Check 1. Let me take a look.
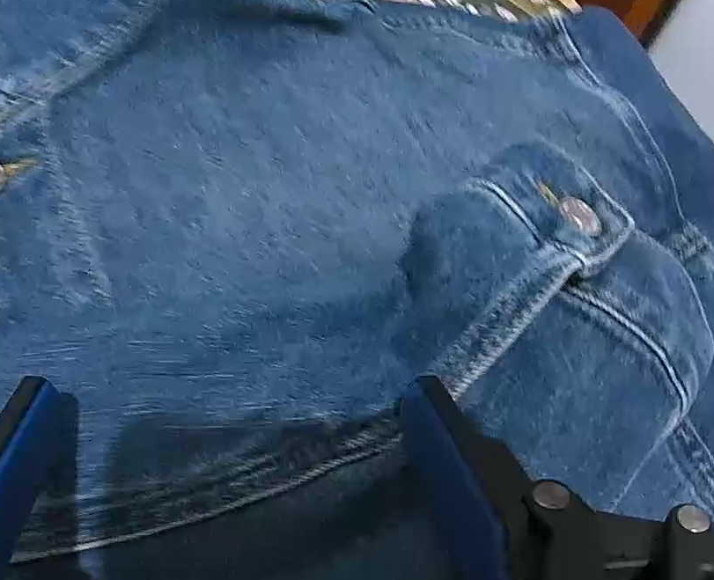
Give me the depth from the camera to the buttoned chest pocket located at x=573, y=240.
That's 6.1 inches.
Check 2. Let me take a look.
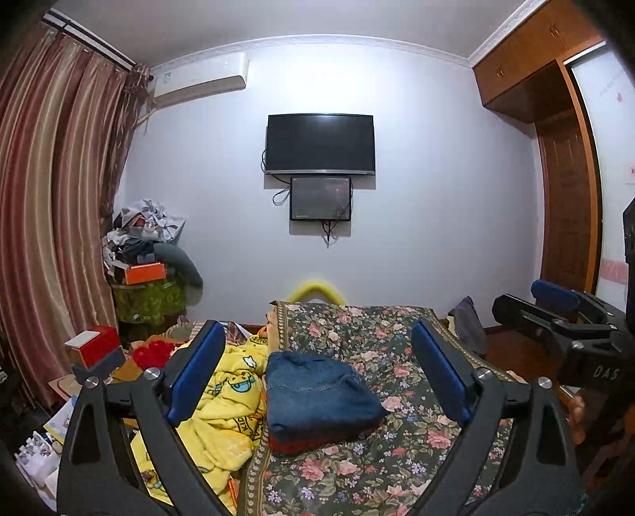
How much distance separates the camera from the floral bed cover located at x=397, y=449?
It's roughly 12.9 inches from the lens.
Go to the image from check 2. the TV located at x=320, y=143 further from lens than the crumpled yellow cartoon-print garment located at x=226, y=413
Yes
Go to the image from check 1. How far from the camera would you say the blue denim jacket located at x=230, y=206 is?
Roughly 6.4 inches from the viewpoint.
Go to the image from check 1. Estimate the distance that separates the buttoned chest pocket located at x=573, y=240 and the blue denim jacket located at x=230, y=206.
I'd say 4.2 inches.
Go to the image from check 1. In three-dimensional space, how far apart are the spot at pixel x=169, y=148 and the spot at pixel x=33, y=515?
Around 4.7 inches, point to point.
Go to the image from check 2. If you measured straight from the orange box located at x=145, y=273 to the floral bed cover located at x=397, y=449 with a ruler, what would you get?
About 58.8 inches apart.
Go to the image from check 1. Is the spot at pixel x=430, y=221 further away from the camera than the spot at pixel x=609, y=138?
No
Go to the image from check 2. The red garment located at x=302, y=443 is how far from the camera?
Around 15.1 inches.
